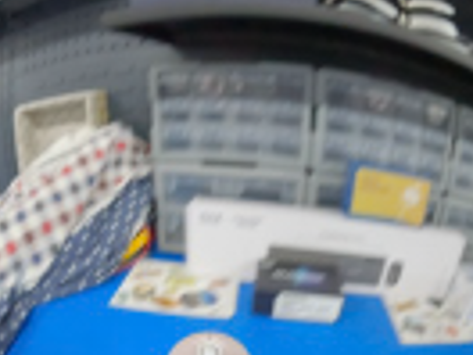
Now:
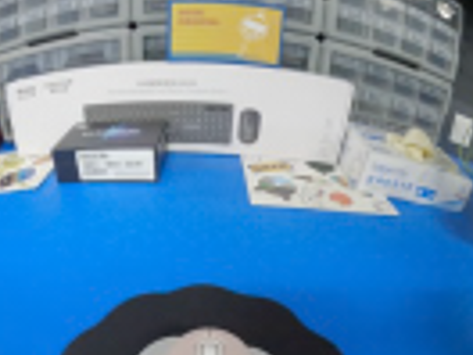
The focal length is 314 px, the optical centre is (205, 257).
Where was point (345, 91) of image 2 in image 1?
[459, 244]
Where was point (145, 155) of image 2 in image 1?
[333, 303]
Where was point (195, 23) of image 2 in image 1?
[371, 190]
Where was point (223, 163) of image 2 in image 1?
[374, 302]
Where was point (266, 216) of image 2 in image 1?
[414, 352]
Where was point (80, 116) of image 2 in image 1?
[264, 253]
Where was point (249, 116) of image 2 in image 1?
[395, 266]
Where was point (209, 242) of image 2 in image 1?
out of view
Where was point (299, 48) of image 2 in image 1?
[429, 204]
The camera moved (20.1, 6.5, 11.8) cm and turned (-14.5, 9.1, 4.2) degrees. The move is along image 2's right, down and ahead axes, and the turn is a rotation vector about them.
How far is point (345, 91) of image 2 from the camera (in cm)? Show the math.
Match in image 1: (459, 244)
Lens distortion: too large to triangulate
Depth ≈ 38.1 cm
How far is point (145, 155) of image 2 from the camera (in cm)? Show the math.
Match in image 1: (333, 303)
Lens distortion: too large to triangulate
Depth ≈ 37.0 cm
